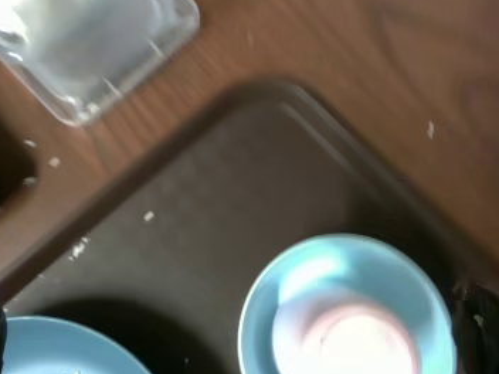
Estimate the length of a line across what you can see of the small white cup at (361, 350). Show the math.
True size ~ 7.2 cm
Edge pixels: (274, 350), (416, 350)
Size in pixels = 416 - 274 = 142 px
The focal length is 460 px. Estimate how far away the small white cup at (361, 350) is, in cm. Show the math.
Depth = focal length * true size / size in pixels = 460 * 7.2 / 142 = 23.3 cm
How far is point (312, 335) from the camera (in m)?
0.22
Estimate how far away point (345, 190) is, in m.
0.33
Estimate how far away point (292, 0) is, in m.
0.38
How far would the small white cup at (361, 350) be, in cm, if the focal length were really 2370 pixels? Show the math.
Depth = focal length * true size / size in pixels = 2370 * 7.2 / 142 = 120.2 cm
